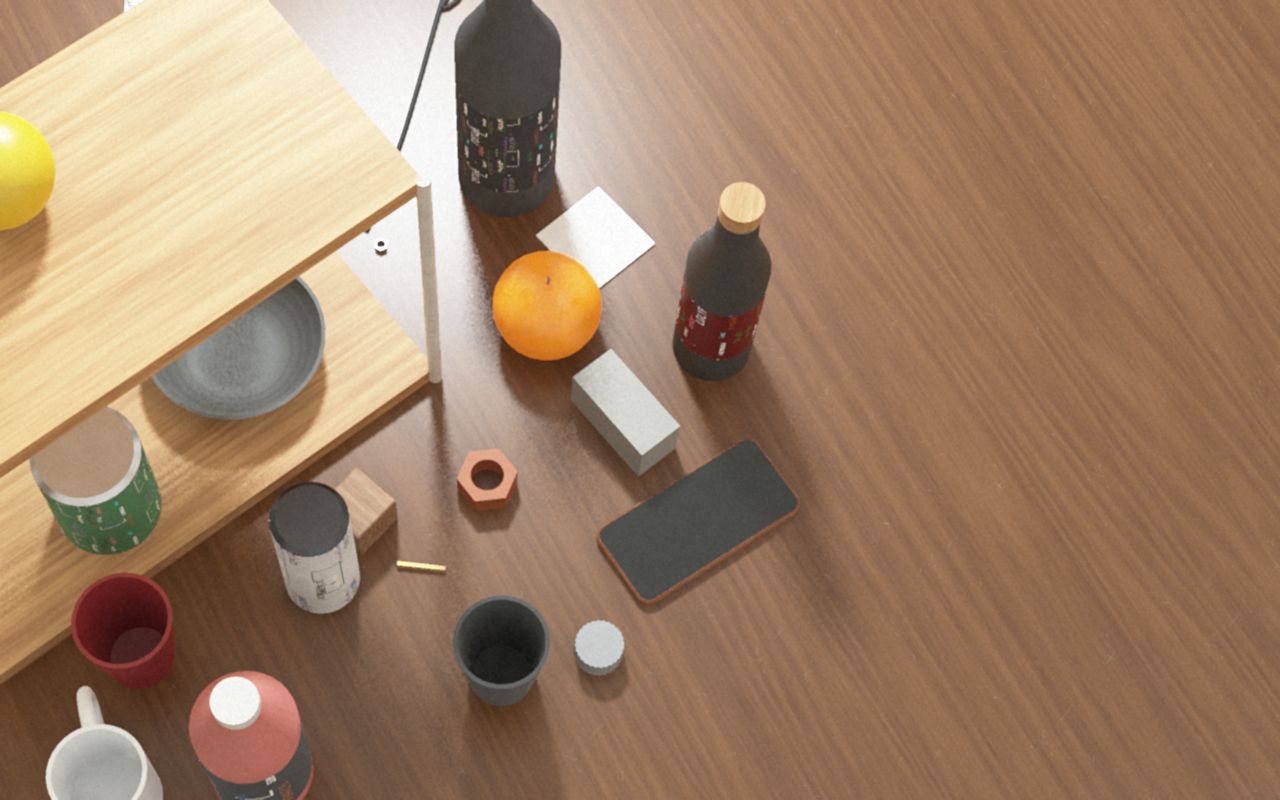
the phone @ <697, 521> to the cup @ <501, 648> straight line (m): 0.17
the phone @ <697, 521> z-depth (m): 1.62
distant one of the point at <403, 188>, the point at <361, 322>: point at <361, 322>
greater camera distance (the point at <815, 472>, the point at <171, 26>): point at <815, 472>
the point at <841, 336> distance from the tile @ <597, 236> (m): 0.20
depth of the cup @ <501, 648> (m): 1.58
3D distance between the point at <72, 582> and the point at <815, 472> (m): 0.54
